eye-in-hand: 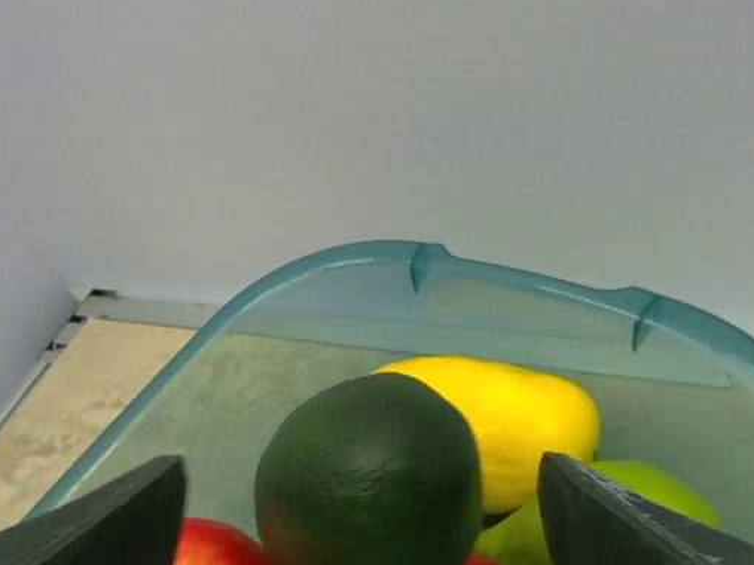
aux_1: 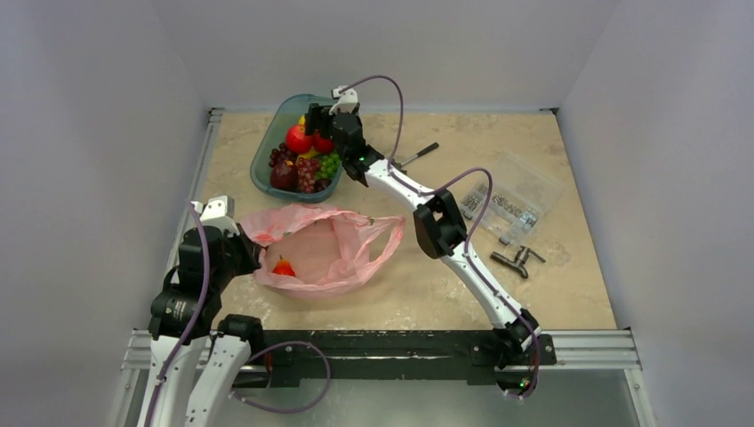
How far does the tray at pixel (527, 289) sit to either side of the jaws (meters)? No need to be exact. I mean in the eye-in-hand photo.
0.07 meters right.
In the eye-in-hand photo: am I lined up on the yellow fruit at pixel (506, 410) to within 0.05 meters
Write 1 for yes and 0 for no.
0
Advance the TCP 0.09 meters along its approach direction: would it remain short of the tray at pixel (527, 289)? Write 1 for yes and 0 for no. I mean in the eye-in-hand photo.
1
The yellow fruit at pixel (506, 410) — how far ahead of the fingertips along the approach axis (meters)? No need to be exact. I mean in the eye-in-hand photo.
0.07 meters.
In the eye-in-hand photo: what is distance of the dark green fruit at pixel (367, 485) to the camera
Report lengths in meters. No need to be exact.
0.16 meters.
